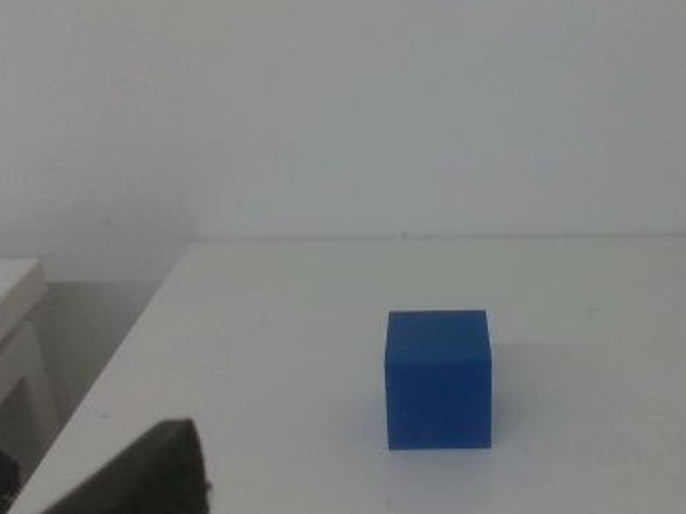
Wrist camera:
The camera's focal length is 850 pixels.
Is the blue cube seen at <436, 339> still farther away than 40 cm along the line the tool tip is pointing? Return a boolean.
False
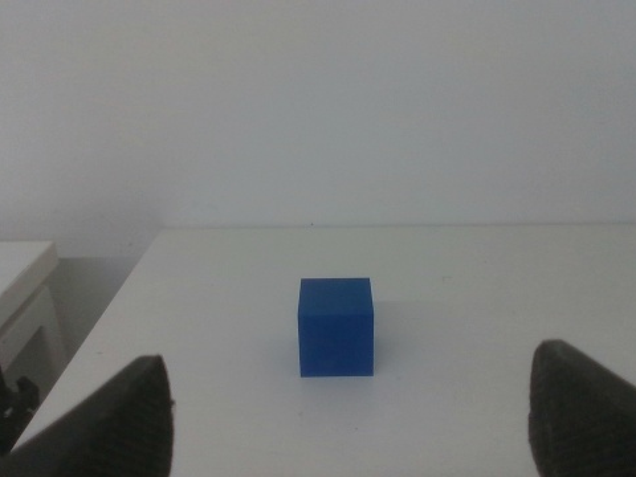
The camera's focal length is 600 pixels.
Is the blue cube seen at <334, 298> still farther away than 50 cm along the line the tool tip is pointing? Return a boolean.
False
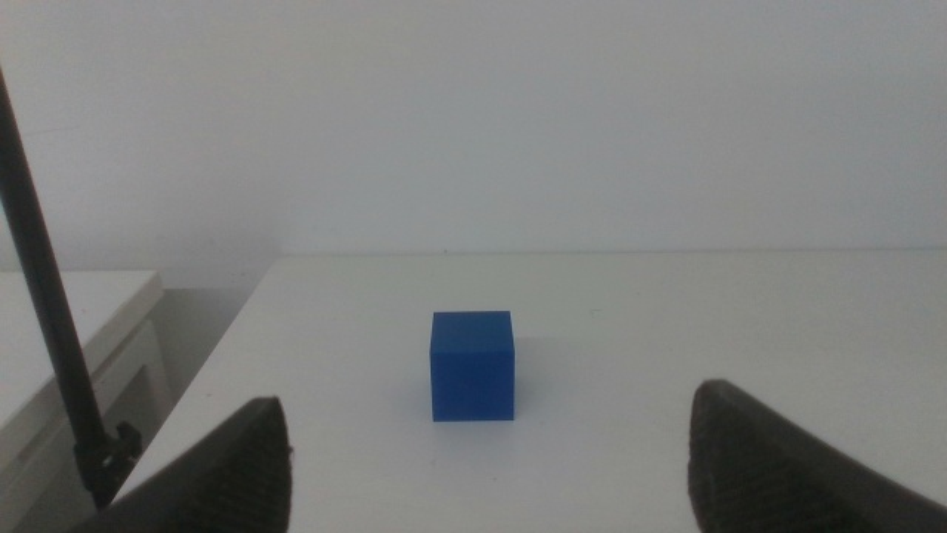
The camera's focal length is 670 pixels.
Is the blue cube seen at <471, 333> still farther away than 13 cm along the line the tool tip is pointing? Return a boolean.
True
